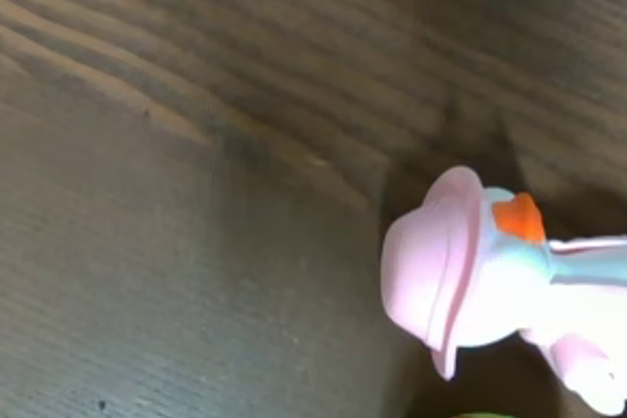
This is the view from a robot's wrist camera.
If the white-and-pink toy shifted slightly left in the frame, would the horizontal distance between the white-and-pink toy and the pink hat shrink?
Yes

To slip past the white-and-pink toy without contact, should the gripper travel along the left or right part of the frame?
Left

